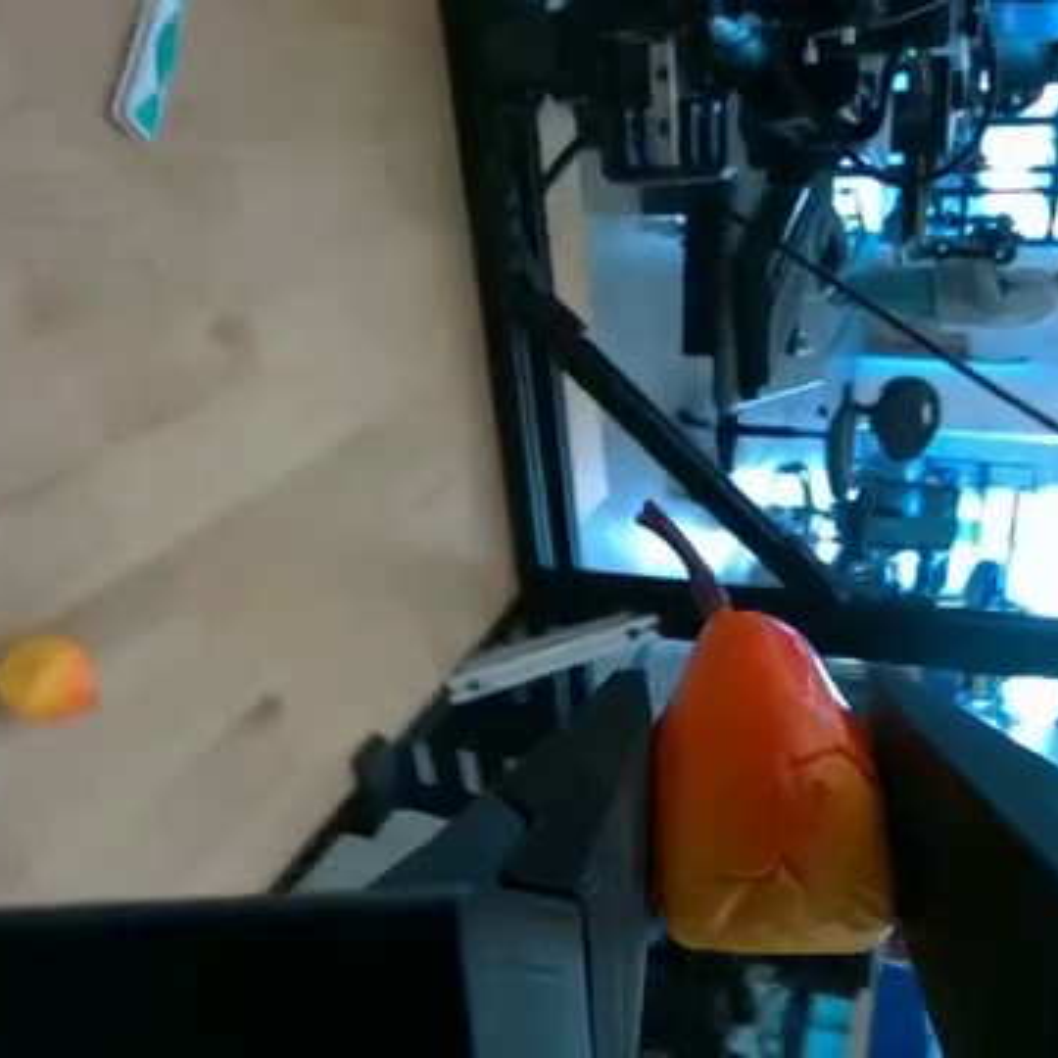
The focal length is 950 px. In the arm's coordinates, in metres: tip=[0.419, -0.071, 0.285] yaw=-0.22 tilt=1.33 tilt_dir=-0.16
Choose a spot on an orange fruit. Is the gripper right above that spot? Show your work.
Orange fruit: at (762, 780)
Going straight down, the gripper lands: left of the image
Error right in the image ≈ -0.019 m (measured parallel to the ground, though from here the point appears right of the landing spot)
Error up in the image ≈ 0.001 m
Image right, in the arm's axes = (cos(yaw), sin(yaw)) = (cos(-0.22), sin(-0.22)) = (0.976, -0.218)
Image up, in the arm's axes = (-sin(yaw), cos(yaw)) = (0.218, 0.976)
Move = error right · image right + error up · image up = -0.019 · (0.976, -0.218) + 0.001 · (0.218, 0.976) = (-0.018, 0.005) m
New position = tip + move = (0.419, -0.071) + (-0.018, 0.005) = (0.401, -0.066) m
Distance to move = √((-0.018)² + 0.005²) = 0.019 m
Lined up (within 0.02 m)? 0.019 < 0.02, so yes
